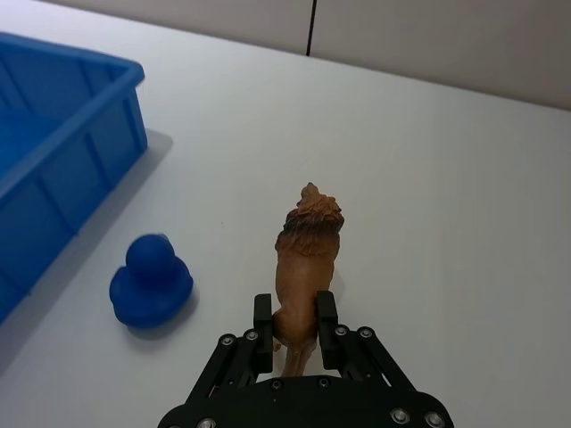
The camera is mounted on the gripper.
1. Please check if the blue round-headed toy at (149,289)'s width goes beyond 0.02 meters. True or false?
True.
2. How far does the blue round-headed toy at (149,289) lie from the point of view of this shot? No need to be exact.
19 centimeters.
